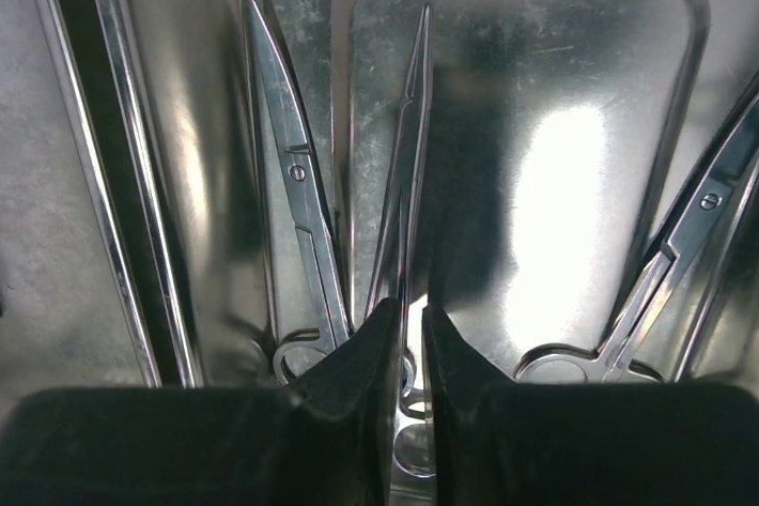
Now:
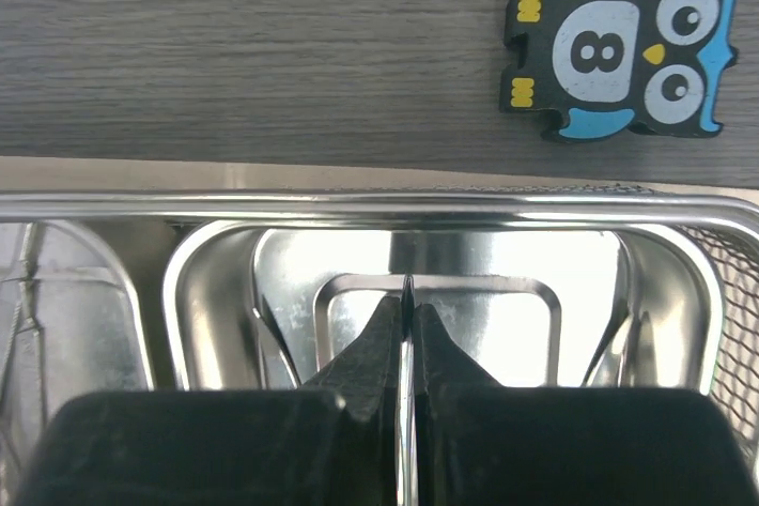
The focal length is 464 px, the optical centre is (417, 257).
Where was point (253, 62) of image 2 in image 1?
out of view
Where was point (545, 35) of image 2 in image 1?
out of view
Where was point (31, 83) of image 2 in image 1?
out of view
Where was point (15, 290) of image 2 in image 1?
out of view
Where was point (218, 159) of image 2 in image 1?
out of view
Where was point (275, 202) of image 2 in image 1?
out of view
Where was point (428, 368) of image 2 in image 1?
on the gripper
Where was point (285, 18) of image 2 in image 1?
out of view
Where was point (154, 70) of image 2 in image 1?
out of view
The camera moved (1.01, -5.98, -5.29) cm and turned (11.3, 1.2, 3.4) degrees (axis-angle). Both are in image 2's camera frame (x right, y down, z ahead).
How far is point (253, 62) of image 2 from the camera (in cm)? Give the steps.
In image 1: out of view, so can't triangulate
Estimated depth: about 16.4 cm
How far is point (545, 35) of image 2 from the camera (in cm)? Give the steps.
In image 1: out of view, so can't triangulate
Estimated depth: about 13.9 cm
